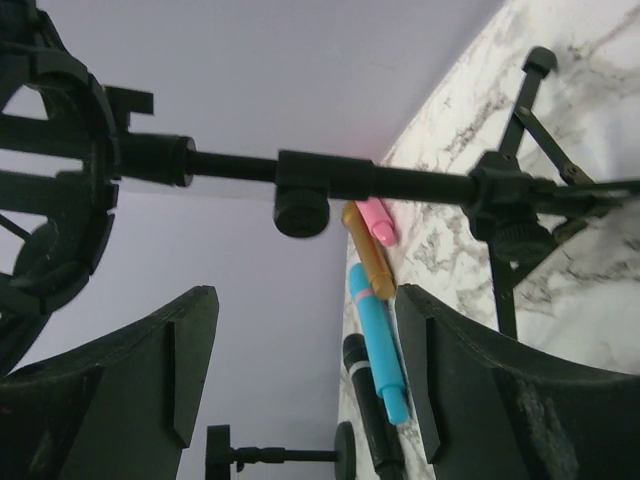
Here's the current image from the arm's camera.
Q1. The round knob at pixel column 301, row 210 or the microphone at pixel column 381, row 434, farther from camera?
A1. I think the microphone.

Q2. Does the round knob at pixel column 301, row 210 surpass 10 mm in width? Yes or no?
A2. Yes.

